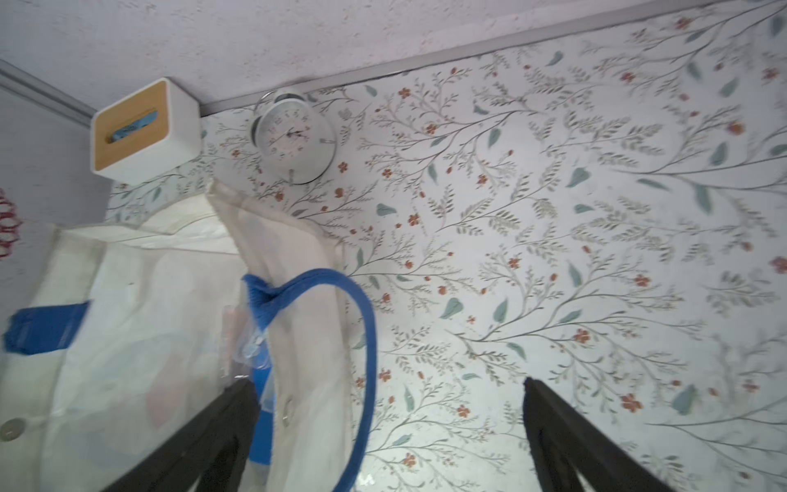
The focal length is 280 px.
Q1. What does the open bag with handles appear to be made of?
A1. The bag appears to be made of fabric, possibly canvas.

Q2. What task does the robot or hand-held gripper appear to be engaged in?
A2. Possibly handling an open bag

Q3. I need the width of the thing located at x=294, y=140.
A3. Approximately 131 mm.

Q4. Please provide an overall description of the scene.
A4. A surface with a floral, leafy pattern fills most of the view, bordered by pale walls. A pale open bag with blue handles stands on the left, with a few items visible inside it. Behind it are a white box with a tan face and a round, pale object, while two dark gripper fingers appear at the bottom edge.

